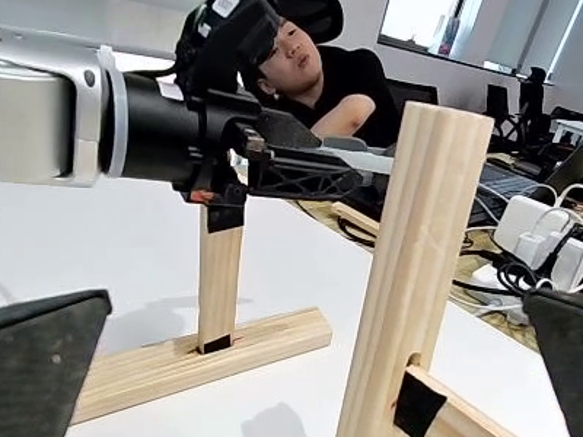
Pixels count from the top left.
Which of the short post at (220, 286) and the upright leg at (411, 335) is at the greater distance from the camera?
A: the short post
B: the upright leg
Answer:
A
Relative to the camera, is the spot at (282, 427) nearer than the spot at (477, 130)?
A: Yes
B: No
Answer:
B
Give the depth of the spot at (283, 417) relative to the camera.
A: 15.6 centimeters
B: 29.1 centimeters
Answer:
B
